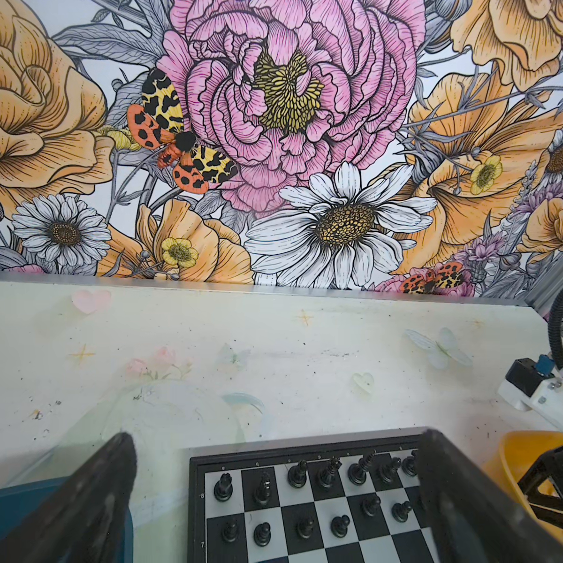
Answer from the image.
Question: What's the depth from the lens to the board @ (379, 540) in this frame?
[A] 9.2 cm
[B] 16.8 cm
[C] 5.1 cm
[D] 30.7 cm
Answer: [D]

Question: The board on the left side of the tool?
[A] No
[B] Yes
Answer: [A]

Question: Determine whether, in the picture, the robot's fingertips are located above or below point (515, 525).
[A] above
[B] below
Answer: [A]

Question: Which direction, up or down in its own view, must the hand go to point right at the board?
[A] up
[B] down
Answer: [B]

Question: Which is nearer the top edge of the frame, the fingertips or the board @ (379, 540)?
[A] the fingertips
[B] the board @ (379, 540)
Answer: [A]

